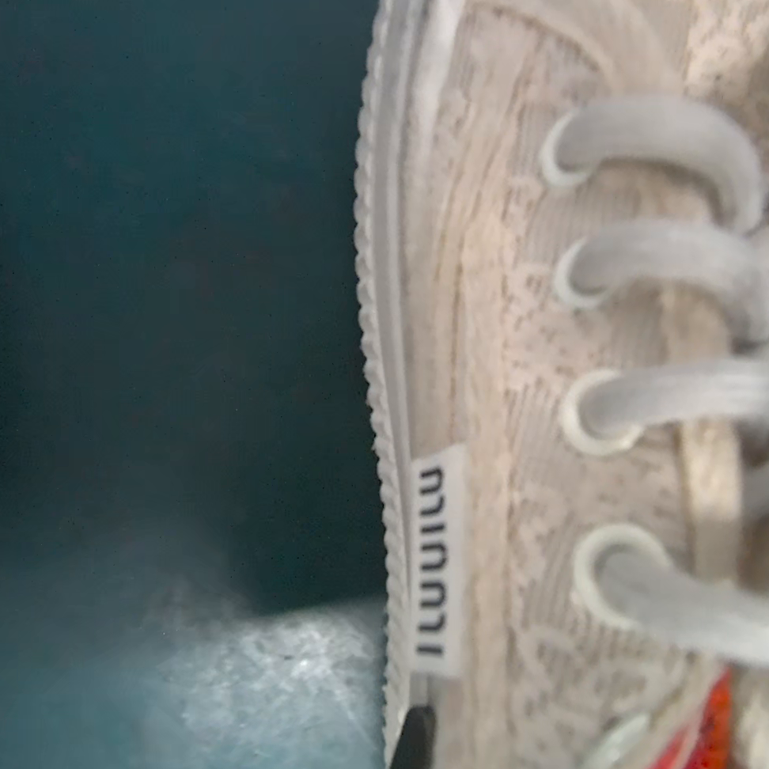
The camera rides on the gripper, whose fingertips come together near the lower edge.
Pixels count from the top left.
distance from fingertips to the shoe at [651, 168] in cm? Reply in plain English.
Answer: 10 cm in a straight line.
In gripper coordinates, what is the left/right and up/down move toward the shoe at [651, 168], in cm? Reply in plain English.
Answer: Move the gripper 3 cm to the right and 9 cm up.
